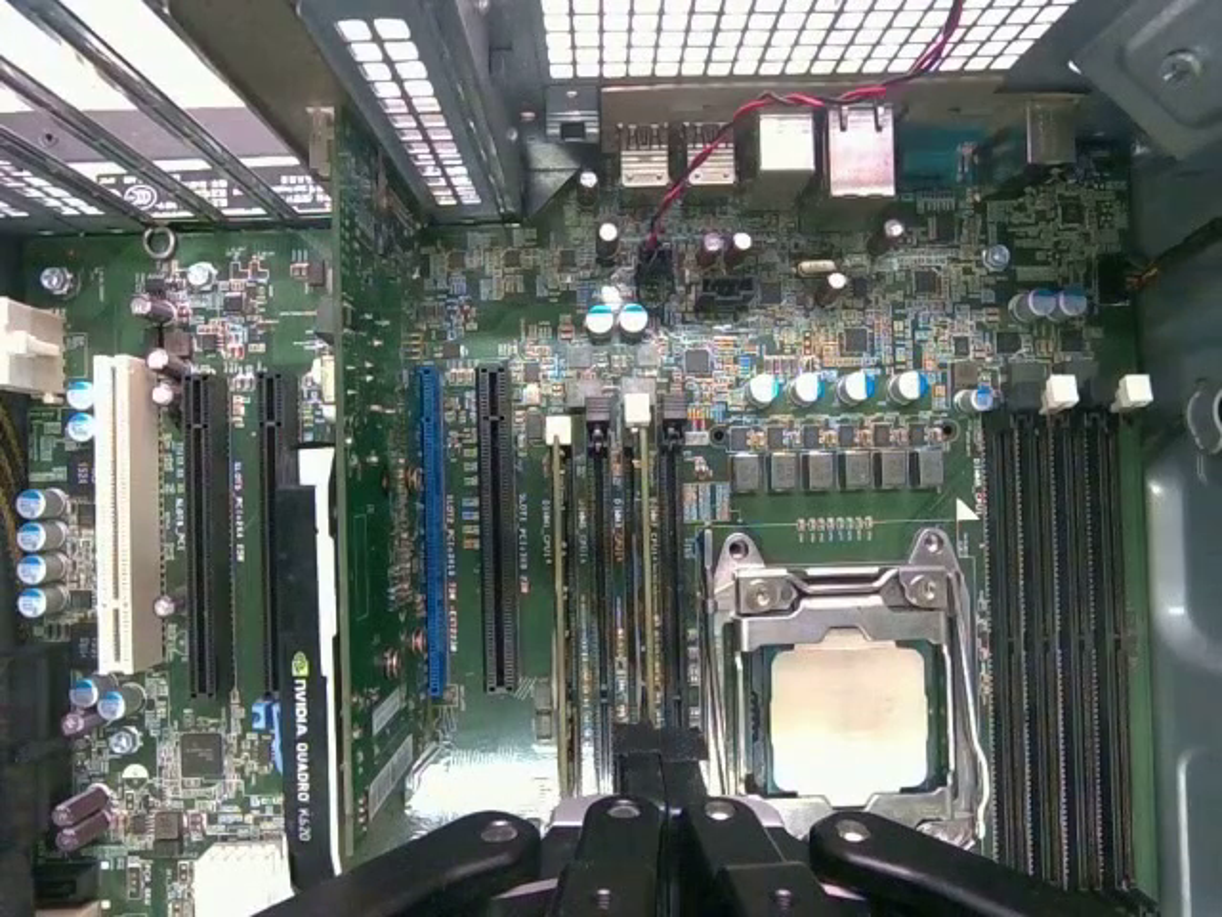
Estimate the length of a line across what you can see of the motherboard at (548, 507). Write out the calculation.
Physical span ≈ 31.2 cm
Edges: (49, 523), (1139, 490)
Apparent span = √((1139 - 49)² + (523 - 490)²) = 1090 px
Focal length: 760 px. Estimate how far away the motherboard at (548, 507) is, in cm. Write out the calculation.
Distance = focal length × physical span / apparent span = 760 × 31.2 / 1090 = 21.8 cm
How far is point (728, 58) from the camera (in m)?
0.173
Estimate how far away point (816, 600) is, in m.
0.211
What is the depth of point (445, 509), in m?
0.216
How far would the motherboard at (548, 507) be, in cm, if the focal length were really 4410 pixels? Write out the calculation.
Distance = focal length × physical span / apparent span = 4410 × 31.2 / 1090 = 126.2 cm
